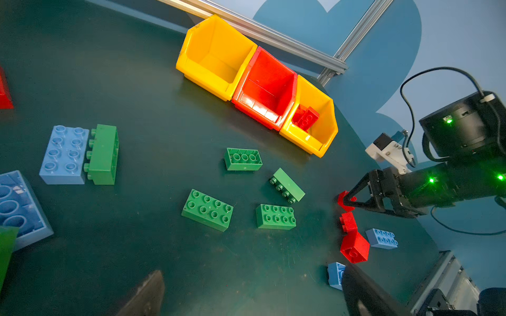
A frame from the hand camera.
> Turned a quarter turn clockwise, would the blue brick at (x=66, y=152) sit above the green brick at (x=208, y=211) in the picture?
yes
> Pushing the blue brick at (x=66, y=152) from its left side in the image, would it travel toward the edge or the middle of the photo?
the middle
